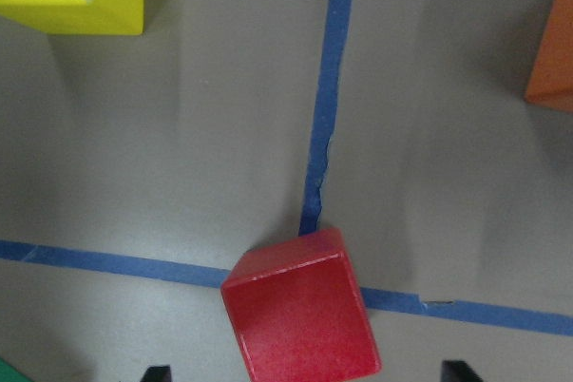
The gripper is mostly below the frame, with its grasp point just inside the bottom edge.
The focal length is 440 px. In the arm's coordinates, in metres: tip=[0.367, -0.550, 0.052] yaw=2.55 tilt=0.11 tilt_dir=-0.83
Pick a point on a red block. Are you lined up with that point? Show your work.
Red block: at (291, 294)
Where the gripper would land: (303, 366)
Error right in the image ≈ -0.004 m
Error up in the image ≈ 0.027 m
Image right, in the arm's axes = (cos(yaw), sin(yaw)) = (cos(2.55), sin(2.55)) = (-0.830, 0.558)
Image up, in the arm's axes = (-sin(yaw), cos(yaw)) = (-0.558, -0.830)
Move = error right × image right + error up × image up = -0.004 × (-0.830, 0.558) + 0.027 × (-0.558, -0.830) = (-0.012, -0.025) m
New position = tip + move = (0.367, -0.550) + (-0.012, -0.025) = (0.355, -0.575) m
Distance to move = √((-0.012)² + (-0.025)²) = 0.028 m
Lined up (within 0.02 m)? 0.028 ≥ 0.02, so no
